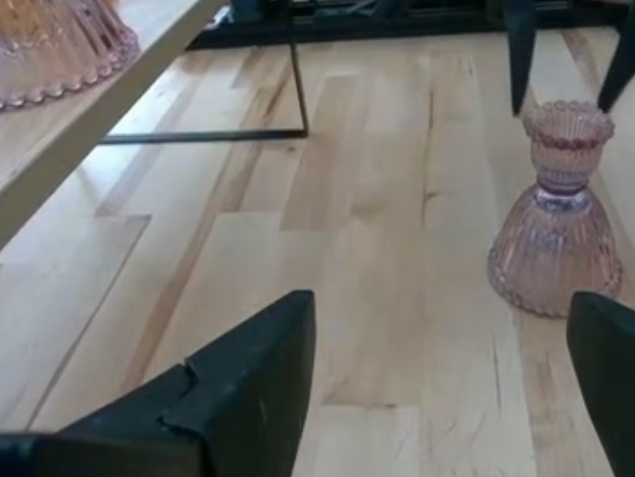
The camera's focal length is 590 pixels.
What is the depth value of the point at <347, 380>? Approximately 27.1 cm
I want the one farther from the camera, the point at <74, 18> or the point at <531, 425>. The point at <531, 425>
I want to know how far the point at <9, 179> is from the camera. Approximately 15.8 cm
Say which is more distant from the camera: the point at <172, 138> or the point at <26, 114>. The point at <172, 138>
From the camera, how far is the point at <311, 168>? Approximately 41.3 cm
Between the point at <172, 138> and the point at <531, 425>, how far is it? Approximately 34.6 cm
